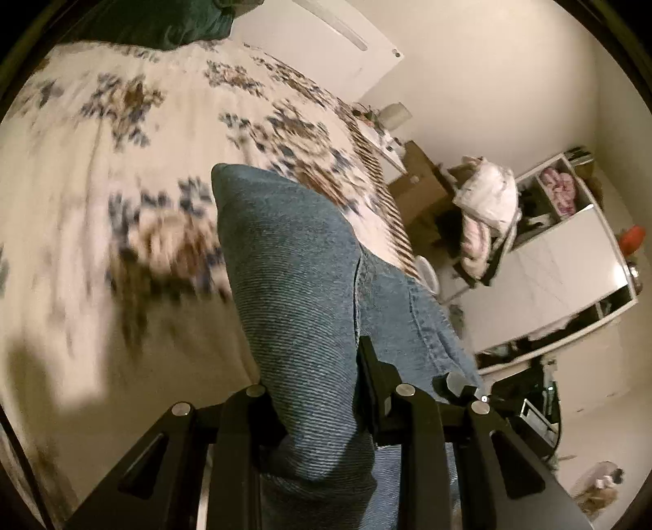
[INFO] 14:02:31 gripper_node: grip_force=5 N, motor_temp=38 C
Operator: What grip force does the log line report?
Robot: The log line reports a grip force of 5 N.
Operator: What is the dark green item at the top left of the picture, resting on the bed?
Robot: A dark green pillow or fabric
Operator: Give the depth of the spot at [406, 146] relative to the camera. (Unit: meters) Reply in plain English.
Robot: Estimated at 1.539 meters.
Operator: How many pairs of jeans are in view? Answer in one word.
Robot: One
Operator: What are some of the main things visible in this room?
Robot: Bed, jeans, white cabinet, clothes, cardboard box
